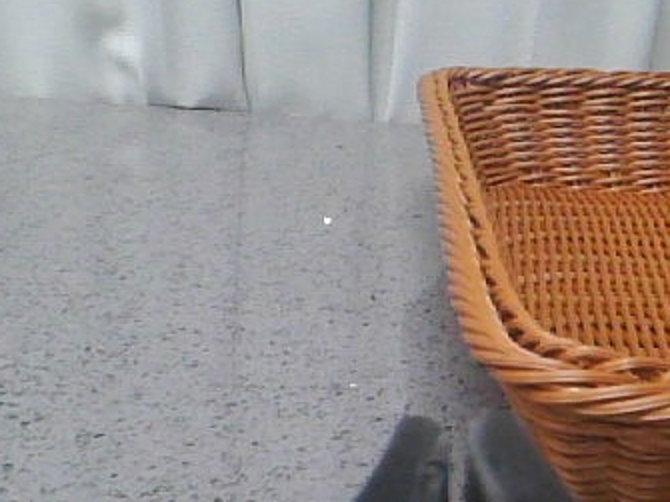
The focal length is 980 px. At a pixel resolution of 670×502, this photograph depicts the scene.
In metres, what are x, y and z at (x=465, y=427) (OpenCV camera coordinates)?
(0.040, 0.055, 0.304)

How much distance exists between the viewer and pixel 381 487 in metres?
0.092

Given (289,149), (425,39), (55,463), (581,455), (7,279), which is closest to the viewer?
(581,455)

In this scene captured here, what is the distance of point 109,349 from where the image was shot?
1.152 feet

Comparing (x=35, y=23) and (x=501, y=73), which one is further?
(x=35, y=23)

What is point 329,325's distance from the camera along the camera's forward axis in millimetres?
370

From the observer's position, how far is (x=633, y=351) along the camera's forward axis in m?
0.330

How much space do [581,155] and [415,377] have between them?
21.0cm

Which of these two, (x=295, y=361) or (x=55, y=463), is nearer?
(x=55, y=463)

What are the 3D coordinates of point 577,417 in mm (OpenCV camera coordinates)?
(50, 35, 202)

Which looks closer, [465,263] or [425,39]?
[465,263]

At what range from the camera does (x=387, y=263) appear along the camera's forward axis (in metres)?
0.429

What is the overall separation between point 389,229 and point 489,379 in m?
0.149

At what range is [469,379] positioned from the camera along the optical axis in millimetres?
332

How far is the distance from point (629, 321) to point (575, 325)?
0.070 ft

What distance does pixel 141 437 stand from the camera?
0.984 feet

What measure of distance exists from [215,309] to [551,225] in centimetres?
15.8

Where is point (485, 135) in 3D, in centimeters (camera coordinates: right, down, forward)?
(7.5, -5.9, 49.1)

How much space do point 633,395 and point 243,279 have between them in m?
0.236

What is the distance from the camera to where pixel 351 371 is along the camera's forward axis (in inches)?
13.29

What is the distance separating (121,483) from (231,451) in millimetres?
32

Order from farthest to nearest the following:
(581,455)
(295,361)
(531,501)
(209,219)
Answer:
1. (209,219)
2. (295,361)
3. (581,455)
4. (531,501)

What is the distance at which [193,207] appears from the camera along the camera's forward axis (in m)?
0.487
